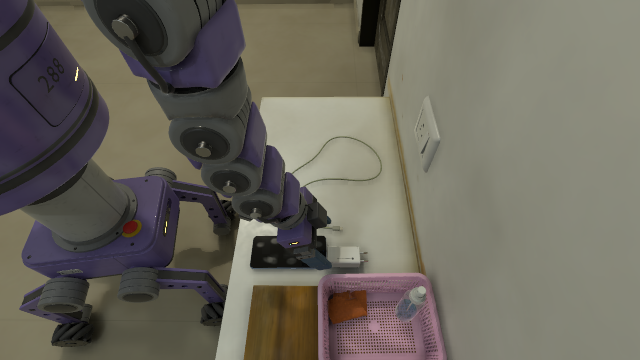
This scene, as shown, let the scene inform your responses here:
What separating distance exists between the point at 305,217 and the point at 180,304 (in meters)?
0.782

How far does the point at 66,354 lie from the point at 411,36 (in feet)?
4.376

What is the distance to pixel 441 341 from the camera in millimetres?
528

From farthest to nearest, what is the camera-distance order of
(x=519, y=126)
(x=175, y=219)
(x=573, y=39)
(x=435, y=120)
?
(x=175, y=219) → (x=435, y=120) → (x=519, y=126) → (x=573, y=39)

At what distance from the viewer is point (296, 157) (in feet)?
2.838

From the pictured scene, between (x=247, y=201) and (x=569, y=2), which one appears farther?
(x=247, y=201)

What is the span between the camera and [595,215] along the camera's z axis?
0.773 feet

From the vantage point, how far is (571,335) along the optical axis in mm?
258

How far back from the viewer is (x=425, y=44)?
64.0 centimetres

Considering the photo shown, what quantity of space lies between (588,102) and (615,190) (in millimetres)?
69

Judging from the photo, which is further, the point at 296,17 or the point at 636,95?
the point at 296,17

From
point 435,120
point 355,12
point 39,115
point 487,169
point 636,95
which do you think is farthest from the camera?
point 355,12

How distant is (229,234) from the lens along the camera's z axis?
1208 mm

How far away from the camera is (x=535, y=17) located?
304 millimetres

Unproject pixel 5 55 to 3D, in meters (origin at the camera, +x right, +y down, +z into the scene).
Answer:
(-0.398, -0.157, 0.406)

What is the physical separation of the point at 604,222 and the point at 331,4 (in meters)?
2.349

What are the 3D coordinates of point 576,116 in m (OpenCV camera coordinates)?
(0.203, -0.050, 0.254)

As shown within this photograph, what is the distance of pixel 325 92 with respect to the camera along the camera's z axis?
1677 mm

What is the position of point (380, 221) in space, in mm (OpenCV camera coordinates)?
(141, 97, 749)

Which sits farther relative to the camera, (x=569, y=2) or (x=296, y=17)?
(x=296, y=17)

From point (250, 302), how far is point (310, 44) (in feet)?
5.495

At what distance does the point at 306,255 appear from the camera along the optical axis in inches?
20.96

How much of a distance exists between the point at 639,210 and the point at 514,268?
0.501ft
